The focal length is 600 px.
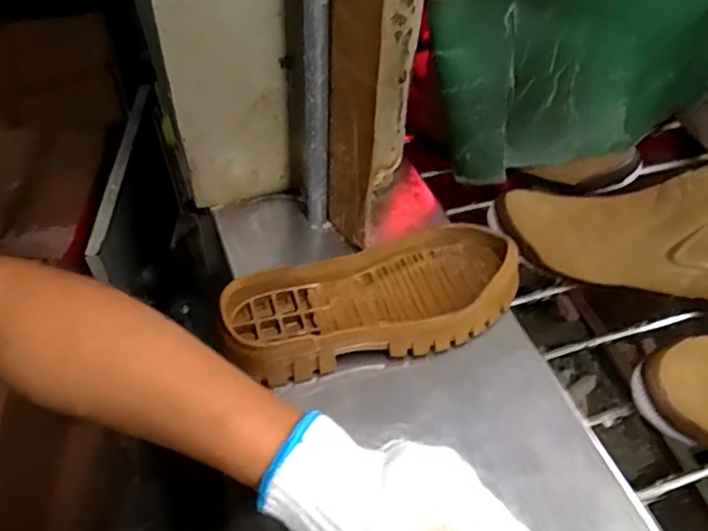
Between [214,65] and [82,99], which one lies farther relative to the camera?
[82,99]

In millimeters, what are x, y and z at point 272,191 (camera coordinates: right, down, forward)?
(-89, -81, 652)

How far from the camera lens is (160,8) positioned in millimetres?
470

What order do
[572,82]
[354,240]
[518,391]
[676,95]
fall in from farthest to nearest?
[676,95], [572,82], [354,240], [518,391]

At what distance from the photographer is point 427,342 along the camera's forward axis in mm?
520

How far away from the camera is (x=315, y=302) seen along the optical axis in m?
0.541

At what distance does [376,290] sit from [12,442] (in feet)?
2.533

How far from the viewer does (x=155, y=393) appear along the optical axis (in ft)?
1.078

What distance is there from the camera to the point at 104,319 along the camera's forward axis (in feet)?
1.115

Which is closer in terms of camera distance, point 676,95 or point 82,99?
point 676,95

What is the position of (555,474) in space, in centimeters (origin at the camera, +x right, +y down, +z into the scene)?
(15.8, 16.4, 46.7)

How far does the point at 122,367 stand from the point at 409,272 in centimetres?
31.9

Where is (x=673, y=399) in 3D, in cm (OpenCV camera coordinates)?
(26.6, 11.2, 49.8)

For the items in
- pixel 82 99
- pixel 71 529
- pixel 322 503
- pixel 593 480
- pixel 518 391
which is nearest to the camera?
pixel 322 503

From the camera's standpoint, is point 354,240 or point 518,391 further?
point 354,240

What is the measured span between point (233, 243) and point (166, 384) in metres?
0.317

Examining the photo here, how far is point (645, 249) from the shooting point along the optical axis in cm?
58.6

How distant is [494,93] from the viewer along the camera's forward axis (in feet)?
2.101

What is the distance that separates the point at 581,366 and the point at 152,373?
0.674 m

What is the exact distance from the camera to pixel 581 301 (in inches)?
34.32

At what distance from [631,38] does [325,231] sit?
0.396 metres

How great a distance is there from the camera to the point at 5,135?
1.167 meters

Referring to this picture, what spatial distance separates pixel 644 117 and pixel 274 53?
0.480m
